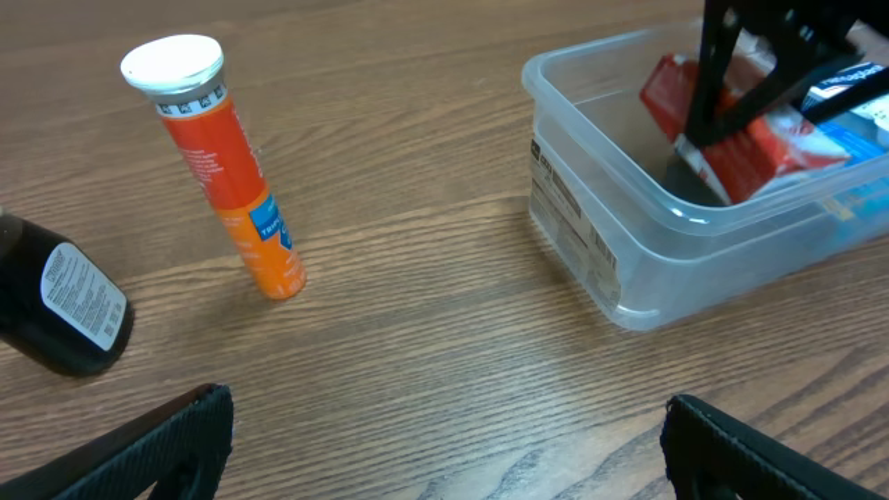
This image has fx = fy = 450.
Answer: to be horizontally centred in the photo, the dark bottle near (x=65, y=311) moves right.
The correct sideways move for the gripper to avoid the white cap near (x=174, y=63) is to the right.
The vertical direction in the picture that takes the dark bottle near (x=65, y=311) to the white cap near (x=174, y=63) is up.
